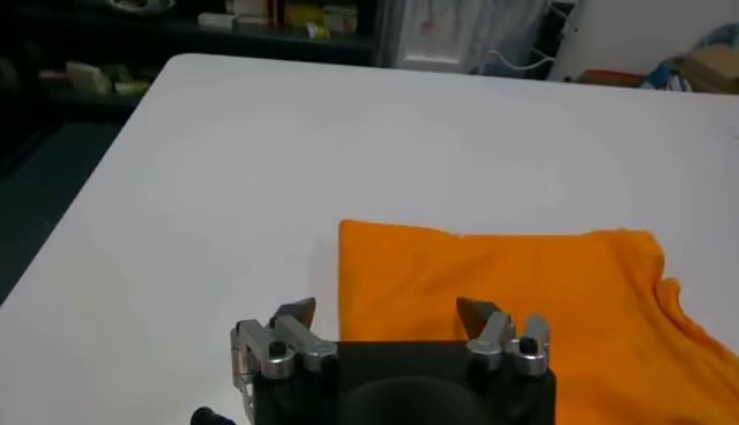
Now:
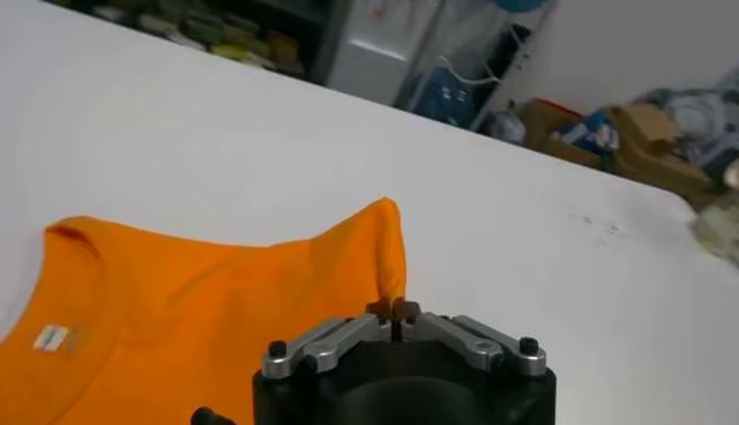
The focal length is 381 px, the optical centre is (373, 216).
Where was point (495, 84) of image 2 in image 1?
[551, 64]
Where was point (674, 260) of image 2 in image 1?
out of view
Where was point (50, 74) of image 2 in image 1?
[252, 103]
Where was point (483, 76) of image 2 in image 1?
[535, 60]
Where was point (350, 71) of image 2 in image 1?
hidden
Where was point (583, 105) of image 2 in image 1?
[642, 65]
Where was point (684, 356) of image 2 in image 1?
out of view
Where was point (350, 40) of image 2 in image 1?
[404, 58]
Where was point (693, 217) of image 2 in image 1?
out of view
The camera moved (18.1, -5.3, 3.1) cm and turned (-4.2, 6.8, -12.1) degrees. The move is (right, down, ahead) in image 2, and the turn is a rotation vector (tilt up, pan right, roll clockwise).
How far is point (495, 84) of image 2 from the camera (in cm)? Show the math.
Same point in image 1: (551, 64)
Lens distortion: small
With the camera's turn undone = (551, 64) rotated by (4.2, -6.8, 12.1) degrees = (532, 75)
Shift in x = 532 - 495 = 37 px
Pixels from centre = 532 - 373 = 159 px
Depth = (focal length * move right - pixels from centre * move ahead) / shift = (381 * 18.1 - 159 * 3.1) / 37 = (6896.1 - 492.9) / 37 = 6403.2 / 37 = 173.1 cm
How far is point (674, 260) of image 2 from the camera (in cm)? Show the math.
Same point in image 1: out of view, so can't triangulate
Depth ≈ 61.8 cm
